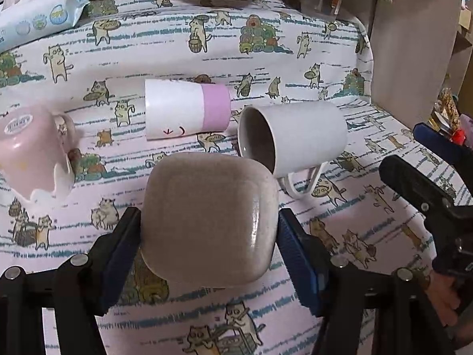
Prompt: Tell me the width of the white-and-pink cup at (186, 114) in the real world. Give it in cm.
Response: From the image, the width of the white-and-pink cup at (186, 114) is estimated at 6.6 cm.

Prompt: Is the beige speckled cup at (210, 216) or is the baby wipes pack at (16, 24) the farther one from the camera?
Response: Of the beige speckled cup at (210, 216) and the baby wipes pack at (16, 24), the more remote from the camera is the baby wipes pack.

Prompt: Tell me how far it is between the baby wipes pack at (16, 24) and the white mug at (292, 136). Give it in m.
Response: The 3D distance between the baby wipes pack at (16, 24) and the white mug at (292, 136) comes to 0.349 m.

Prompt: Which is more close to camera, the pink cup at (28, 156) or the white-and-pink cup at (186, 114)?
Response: Of the two, the pink cup at (28, 156) and the white-and-pink cup at (186, 114), the one nearest the camera is the pink cup.

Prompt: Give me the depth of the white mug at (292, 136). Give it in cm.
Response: In camera coordinates, the white mug at (292, 136) has a depth of 22.4 cm.

